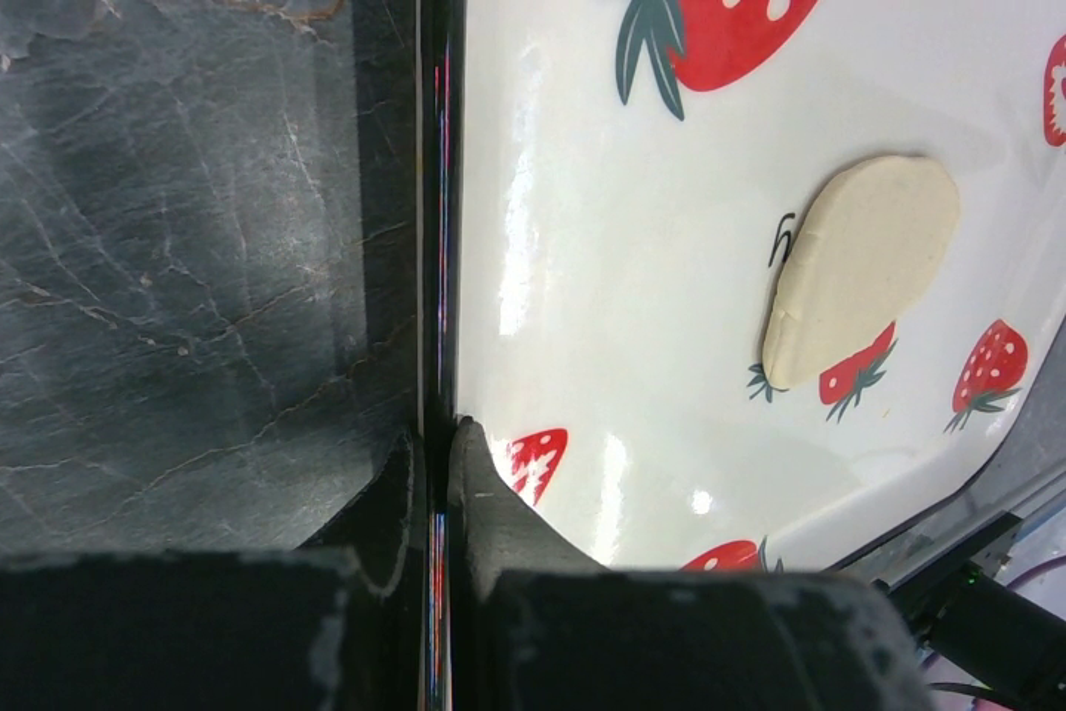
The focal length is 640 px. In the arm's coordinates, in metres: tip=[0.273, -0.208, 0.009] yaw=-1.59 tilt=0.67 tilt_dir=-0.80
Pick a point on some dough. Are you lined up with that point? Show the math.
Dough: at (884, 214)
Where the gripper would land if lowered straight down: (429, 427)
Error right in the image ≈ 0.165 m
Error up in the image ≈ 0.036 m
Image right, in the arm's axes = (cos(yaw), sin(yaw)) = (cos(-1.59), sin(-1.59)) = (-0.019, -1.000)
Image up, in the arm's axes = (-sin(yaw), cos(yaw)) = (1.000, -0.019)
Move = error right * image right + error up * image up = 0.165 * (-0.019, -1.000) + 0.036 * (1.000, -0.019) = (0.033, -0.166) m
New position = tip + move = (0.273, -0.208) + (0.033, -0.166) = (0.306, -0.374) m
Distance to move = sqrt(0.033^2 + (-0.166)^2) = 0.169 m
Lined up (within 0.02 m)? 0.169 >= 0.02, so no
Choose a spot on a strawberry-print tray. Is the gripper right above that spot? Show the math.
Strawberry-print tray: at (671, 114)
Where the gripper would land if lowered straight down: (429, 427)
Error right in the image ≈ 0.064 m
Error up in the image ≈ 0.069 m
Image right, in the arm's axes = (cos(yaw), sin(yaw)) = (cos(-1.59), sin(-1.59)) = (-0.019, -1.000)
Image up, in the arm's axes = (-sin(yaw), cos(yaw)) = (1.000, -0.019)
Move = error right * image right + error up * image up = 0.064 * (-0.019, -1.000) + 0.069 * (1.000, -0.019) = (0.068, -0.065) m
New position = tip + move = (0.273, -0.208) + (0.068, -0.065) = (0.341, -0.273) m
Distance to move = sqrt(0.068^2 + (-0.065)^2) = 0.094 m
Lined up (within 0.02 m)? 0.094 >= 0.02, so no
